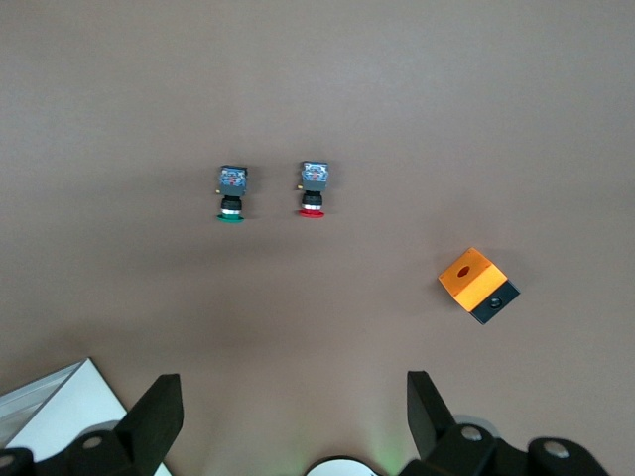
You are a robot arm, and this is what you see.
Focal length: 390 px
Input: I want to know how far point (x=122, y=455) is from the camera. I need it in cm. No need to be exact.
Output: roughly 10 cm
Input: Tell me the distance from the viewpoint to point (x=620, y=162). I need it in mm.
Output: roughly 554 mm
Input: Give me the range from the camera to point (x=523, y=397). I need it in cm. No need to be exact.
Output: roughly 68 cm
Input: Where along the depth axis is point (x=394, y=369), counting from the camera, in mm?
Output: roughly 657 mm
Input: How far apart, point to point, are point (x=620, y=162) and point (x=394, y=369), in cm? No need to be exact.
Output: roughly 47 cm
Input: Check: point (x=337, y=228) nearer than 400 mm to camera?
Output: no
